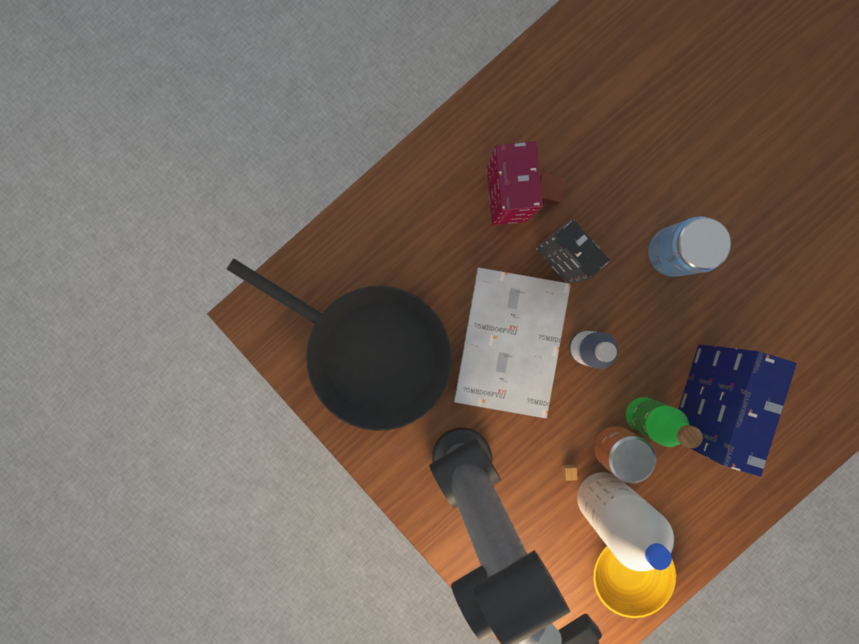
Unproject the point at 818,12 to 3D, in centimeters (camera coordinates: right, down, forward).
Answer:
(66.2, -52.7, 124.0)

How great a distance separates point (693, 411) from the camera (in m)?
1.179

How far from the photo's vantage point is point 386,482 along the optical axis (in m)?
1.249

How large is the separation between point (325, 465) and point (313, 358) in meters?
0.770

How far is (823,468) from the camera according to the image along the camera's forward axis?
1.249m

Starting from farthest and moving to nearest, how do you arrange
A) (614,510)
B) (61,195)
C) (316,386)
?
(61,195) > (316,386) > (614,510)

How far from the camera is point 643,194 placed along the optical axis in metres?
1.244

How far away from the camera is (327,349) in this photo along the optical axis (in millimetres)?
1243

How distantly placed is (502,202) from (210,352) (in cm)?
111.1

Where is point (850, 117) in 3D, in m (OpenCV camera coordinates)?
(0.717, -0.348, 1.242)

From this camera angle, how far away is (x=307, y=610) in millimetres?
1915

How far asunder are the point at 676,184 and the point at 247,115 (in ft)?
3.779

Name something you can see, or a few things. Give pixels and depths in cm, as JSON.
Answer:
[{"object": "book", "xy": [512, 343], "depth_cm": 122.5}]

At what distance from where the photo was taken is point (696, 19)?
124.0 cm

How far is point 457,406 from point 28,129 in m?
1.431

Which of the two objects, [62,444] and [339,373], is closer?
[339,373]

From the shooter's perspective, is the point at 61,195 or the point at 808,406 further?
the point at 61,195

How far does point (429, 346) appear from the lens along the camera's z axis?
1243mm
